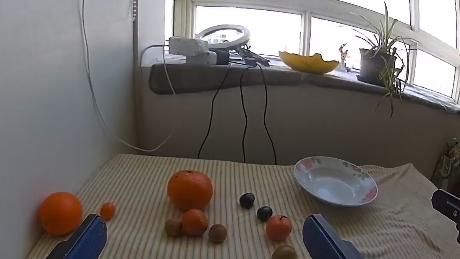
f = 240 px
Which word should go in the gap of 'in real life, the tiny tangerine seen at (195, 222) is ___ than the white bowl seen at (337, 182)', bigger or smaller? Smaller.
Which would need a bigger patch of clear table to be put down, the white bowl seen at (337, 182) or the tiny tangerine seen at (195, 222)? The white bowl.
